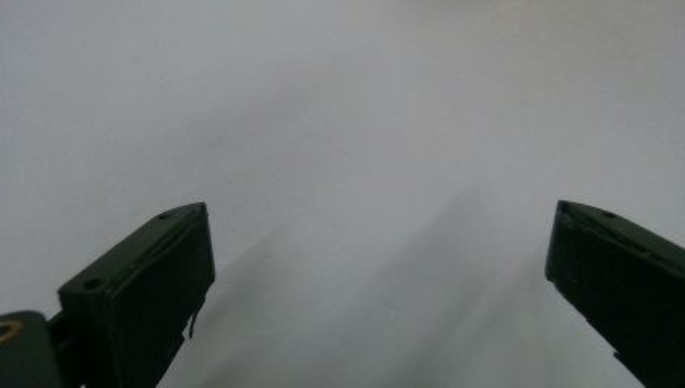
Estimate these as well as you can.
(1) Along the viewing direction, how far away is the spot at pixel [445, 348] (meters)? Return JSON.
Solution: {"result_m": 0.106}
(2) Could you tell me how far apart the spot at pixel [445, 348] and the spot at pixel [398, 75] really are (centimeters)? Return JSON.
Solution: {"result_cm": 11.0}
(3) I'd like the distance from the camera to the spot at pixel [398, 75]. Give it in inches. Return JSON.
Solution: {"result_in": 6.1}
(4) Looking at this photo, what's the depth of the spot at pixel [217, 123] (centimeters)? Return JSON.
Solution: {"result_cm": 14.0}
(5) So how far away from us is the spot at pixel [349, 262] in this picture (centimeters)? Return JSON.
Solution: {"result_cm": 11.7}
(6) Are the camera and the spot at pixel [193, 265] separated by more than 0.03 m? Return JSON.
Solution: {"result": true}
